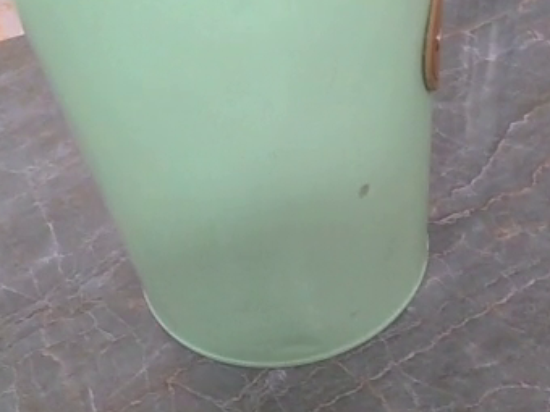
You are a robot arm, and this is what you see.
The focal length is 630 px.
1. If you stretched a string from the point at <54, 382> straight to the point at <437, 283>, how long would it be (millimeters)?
133 millimeters.
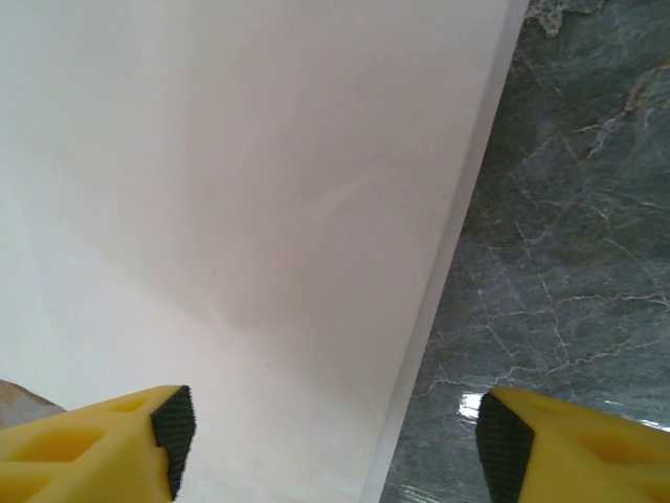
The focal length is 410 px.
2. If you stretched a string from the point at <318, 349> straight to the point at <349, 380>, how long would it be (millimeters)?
17 millimeters.
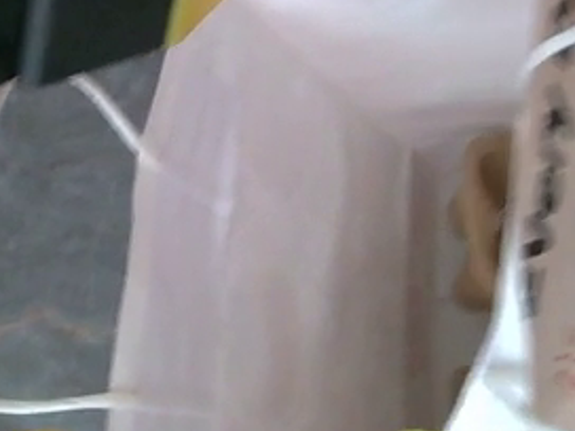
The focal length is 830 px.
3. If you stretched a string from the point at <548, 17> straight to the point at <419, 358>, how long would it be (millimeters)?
289 millimeters.
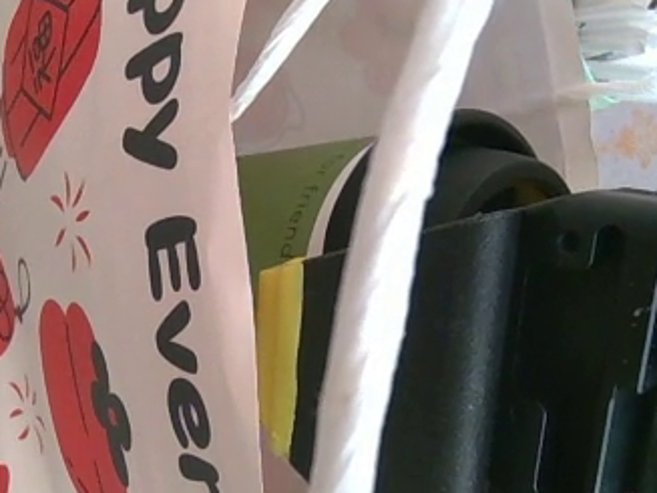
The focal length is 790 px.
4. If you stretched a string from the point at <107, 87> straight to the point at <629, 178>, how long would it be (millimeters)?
750 millimeters.
